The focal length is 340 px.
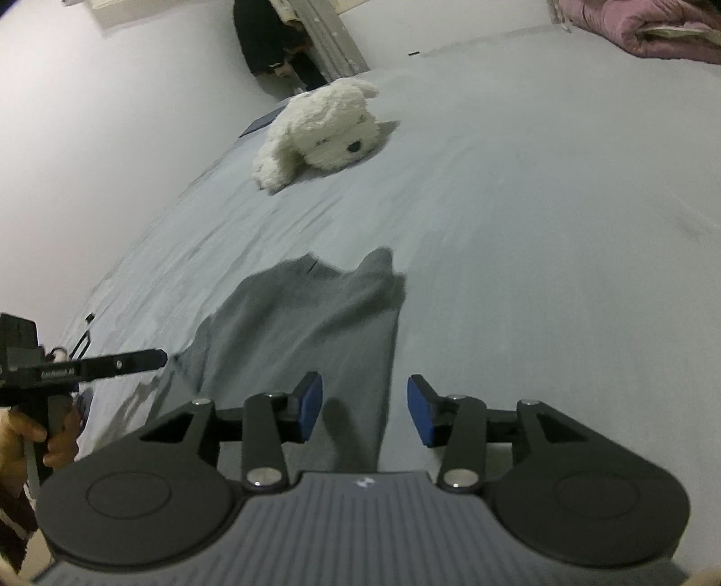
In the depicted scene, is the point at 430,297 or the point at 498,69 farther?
the point at 498,69

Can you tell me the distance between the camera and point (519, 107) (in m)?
0.35

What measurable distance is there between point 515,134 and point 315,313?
0.956ft

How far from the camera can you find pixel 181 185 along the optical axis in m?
1.63

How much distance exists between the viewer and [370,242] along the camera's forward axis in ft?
0.95

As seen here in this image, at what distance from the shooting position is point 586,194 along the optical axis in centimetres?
20.9

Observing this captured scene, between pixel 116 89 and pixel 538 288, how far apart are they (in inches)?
83.65

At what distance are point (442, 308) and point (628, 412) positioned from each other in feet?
0.42

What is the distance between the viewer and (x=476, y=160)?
0.31m

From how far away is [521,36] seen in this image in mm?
700

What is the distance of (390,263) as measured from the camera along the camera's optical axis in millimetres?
241

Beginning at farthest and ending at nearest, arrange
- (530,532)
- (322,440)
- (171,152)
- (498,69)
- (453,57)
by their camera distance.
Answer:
(171,152)
(453,57)
(498,69)
(322,440)
(530,532)

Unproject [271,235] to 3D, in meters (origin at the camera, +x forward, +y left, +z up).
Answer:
(0.397, 0.116, 0.078)

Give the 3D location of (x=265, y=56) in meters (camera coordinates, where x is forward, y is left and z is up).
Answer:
(1.814, 0.705, 1.701)

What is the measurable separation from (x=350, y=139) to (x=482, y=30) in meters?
1.98

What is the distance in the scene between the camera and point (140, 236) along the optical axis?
97.9cm

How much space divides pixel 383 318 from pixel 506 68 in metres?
0.61

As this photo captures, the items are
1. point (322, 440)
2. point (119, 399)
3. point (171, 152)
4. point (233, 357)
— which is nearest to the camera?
point (322, 440)

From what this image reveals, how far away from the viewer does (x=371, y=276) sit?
0.22m

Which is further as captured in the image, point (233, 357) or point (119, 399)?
point (119, 399)

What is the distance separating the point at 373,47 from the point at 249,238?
2.29m

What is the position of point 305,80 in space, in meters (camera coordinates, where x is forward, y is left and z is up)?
(2.122, 0.464, 1.658)

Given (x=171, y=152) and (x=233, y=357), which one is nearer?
(x=233, y=357)
